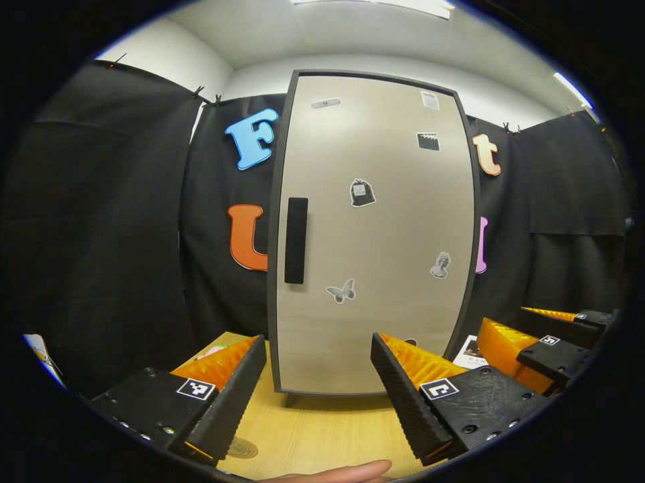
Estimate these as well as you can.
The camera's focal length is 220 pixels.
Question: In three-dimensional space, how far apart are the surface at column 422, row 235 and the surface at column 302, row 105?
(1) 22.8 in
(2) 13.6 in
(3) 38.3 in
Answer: 2

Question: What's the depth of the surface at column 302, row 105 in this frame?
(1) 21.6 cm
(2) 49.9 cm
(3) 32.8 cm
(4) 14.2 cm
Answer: 3

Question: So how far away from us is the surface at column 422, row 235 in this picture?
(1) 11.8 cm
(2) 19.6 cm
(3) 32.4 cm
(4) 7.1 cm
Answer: 3

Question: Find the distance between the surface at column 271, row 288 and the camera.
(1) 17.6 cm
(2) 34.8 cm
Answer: 2

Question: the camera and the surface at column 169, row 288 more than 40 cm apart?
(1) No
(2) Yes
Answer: 2

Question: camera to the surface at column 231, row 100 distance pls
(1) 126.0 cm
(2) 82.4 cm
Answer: 2

